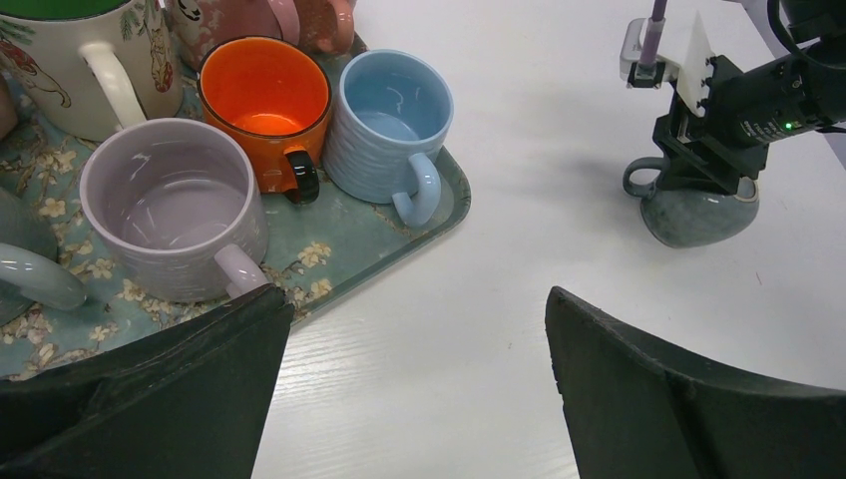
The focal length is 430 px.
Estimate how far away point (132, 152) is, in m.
0.263
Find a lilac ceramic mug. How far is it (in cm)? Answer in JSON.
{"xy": [169, 190], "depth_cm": 32.4}
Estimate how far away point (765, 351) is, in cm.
46.0
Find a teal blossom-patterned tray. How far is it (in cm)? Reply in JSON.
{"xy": [342, 237], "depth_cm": 36.1}
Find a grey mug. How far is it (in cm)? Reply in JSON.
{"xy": [694, 219], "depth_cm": 42.6}
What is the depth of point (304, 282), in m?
0.337
